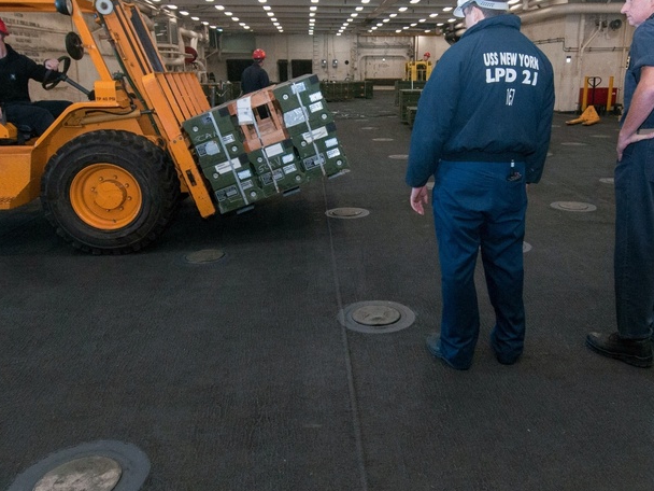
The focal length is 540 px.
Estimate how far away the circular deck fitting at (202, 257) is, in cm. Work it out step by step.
Opposite edges: (185, 258), (224, 254)
Real span ≈ 35.5 cm
Apparent span = sqrt((224 - 185)^2 + (258 - 254)^2) = 39 px
Distance from the camera = focal length * real span / apparent span = 540 * 35.5 / 39 = 491.5 cm
